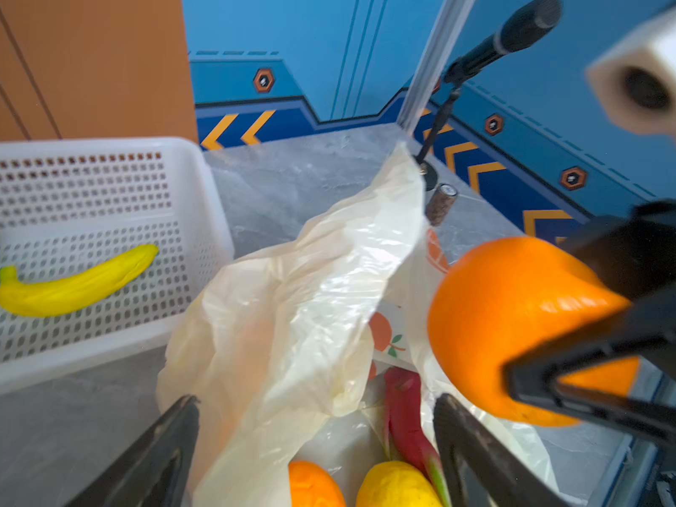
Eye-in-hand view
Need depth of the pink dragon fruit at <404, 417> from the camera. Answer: Maybe 288mm.
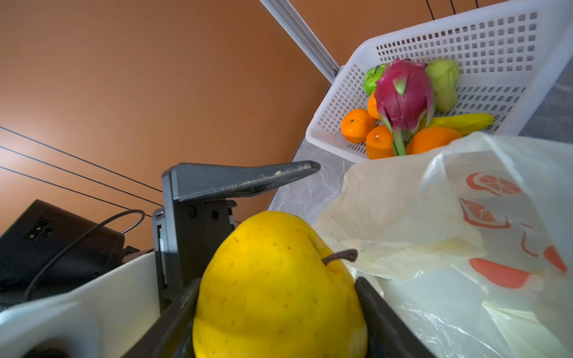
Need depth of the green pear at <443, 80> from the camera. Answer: Maybe 344mm.
